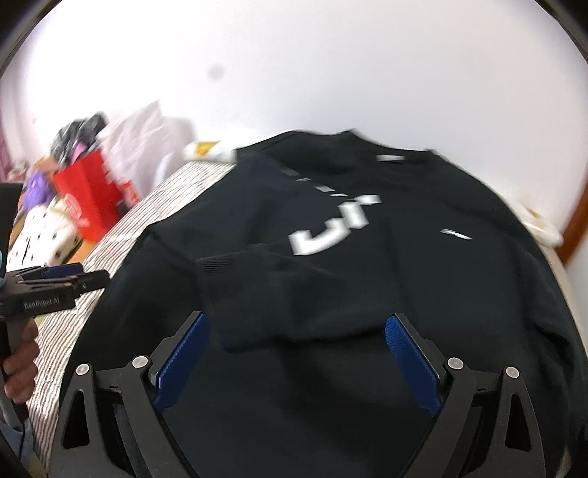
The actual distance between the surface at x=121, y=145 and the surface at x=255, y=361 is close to 60.6 centimetres.
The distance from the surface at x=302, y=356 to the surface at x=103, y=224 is 64.3 centimetres.
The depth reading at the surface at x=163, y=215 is 33.7 centimetres.
